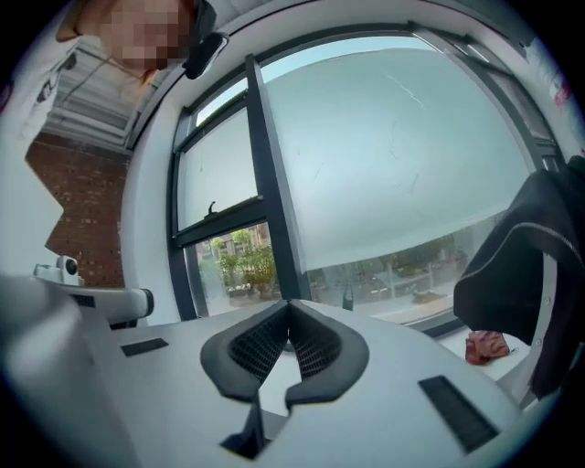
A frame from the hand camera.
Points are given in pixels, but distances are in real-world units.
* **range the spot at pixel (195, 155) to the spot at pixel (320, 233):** 110.0cm
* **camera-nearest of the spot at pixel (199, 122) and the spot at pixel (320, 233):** the spot at pixel (320, 233)
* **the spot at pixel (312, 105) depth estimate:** 57.6cm
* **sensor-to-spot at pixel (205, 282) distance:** 84.3cm
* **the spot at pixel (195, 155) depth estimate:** 86.6cm
